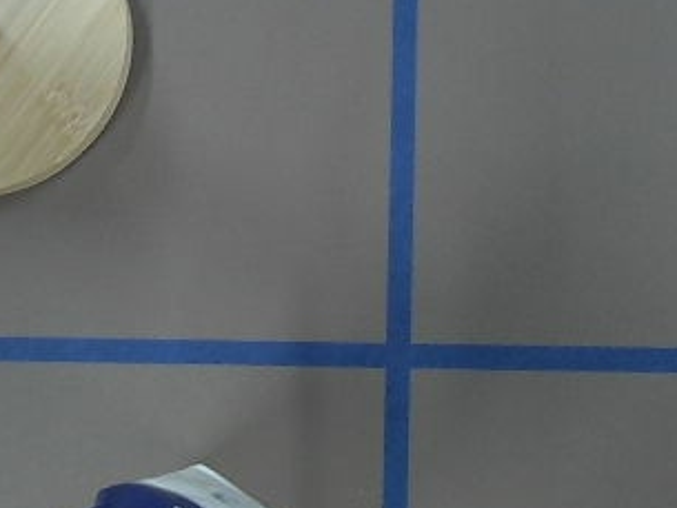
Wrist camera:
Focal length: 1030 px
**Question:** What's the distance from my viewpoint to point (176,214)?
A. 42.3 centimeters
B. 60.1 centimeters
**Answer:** A. 42.3 centimeters

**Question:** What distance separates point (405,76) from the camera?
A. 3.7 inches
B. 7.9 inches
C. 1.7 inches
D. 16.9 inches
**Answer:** D. 16.9 inches

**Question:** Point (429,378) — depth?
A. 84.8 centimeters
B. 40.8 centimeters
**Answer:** B. 40.8 centimeters

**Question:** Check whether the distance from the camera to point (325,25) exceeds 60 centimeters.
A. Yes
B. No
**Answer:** B. No

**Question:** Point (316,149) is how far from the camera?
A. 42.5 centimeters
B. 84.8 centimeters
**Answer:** A. 42.5 centimeters

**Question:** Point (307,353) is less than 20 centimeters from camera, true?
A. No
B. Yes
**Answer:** A. No

